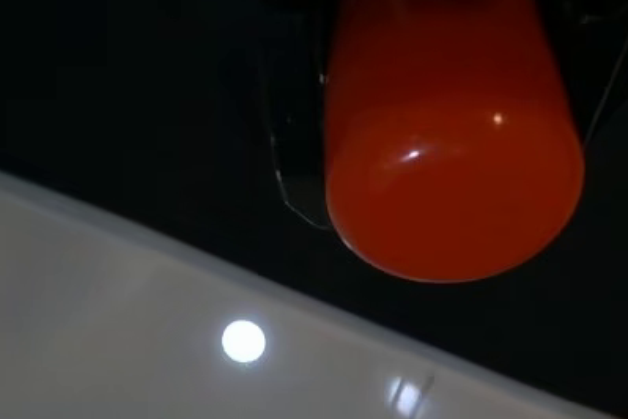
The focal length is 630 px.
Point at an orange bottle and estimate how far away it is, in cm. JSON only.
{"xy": [446, 120], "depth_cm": 6.1}
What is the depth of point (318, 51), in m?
0.068
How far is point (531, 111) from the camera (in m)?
0.062
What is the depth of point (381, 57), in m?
0.066
